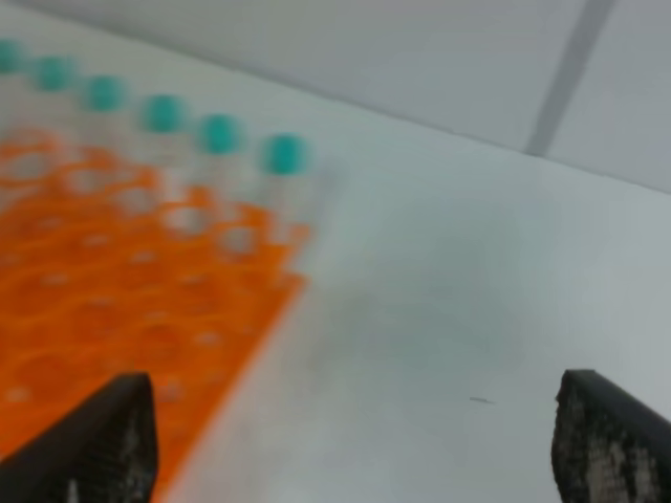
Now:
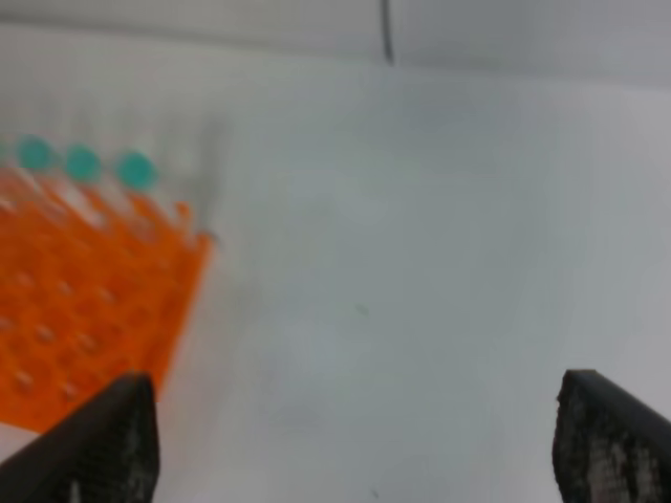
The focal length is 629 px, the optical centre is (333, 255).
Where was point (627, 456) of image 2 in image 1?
on the gripper
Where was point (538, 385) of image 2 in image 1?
out of view
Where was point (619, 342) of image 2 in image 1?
out of view
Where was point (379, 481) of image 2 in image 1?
out of view
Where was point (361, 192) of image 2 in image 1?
[475, 261]
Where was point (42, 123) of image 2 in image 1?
[110, 115]
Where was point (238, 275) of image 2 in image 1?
[317, 321]
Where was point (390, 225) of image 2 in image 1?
[510, 304]
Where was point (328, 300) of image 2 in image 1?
[430, 374]
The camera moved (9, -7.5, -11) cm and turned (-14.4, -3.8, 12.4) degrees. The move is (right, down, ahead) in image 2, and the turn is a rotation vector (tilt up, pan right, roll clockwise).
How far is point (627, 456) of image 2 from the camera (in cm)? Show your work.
Match in image 1: it moves with the camera, so can't triangulate
Depth ≈ 9.4 cm
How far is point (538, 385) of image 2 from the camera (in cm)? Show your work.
Match in image 1: out of view, so can't triangulate
Depth ≈ 44.5 cm
